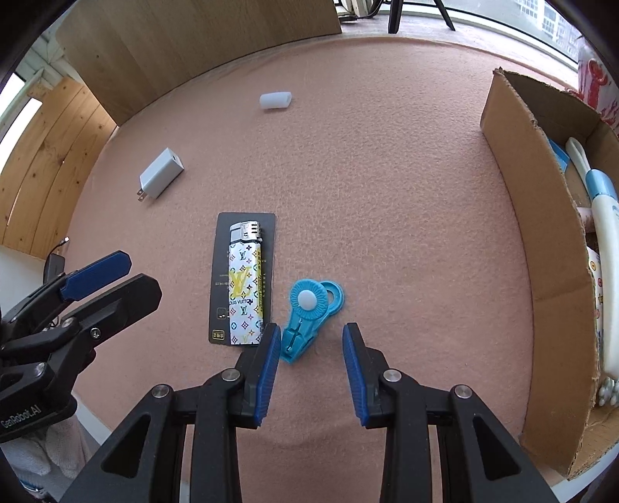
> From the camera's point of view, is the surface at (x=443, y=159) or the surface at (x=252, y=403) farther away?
The surface at (x=443, y=159).
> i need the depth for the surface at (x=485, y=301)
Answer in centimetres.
11.5 cm.
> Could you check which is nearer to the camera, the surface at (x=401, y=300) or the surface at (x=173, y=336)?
The surface at (x=401, y=300).
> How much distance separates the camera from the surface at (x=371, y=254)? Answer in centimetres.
14.1 cm.
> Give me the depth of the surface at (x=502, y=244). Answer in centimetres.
11.8 cm.
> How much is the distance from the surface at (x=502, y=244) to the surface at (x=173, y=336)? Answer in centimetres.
25.1 cm.
